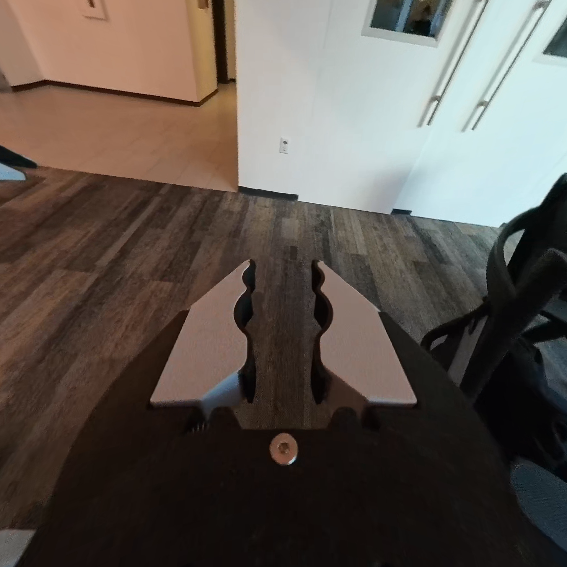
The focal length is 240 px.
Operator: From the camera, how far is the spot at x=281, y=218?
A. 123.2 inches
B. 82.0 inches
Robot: B
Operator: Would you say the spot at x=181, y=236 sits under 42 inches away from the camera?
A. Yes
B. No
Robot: B
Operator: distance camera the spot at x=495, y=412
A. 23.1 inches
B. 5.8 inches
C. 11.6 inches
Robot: A
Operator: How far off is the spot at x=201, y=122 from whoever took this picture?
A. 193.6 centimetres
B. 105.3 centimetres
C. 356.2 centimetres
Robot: C
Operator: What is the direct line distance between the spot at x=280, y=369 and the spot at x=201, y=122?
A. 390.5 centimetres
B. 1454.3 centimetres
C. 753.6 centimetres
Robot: A
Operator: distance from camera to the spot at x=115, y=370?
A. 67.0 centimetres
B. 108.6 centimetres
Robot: B
